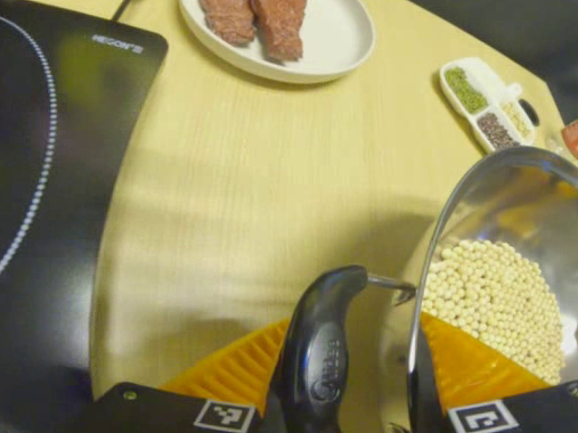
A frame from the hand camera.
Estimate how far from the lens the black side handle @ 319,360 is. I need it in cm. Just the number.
10.2
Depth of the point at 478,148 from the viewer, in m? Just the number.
0.400
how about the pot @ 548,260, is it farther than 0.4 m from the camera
No
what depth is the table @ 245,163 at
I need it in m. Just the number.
0.267
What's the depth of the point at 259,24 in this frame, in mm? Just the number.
298
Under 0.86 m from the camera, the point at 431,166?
Yes
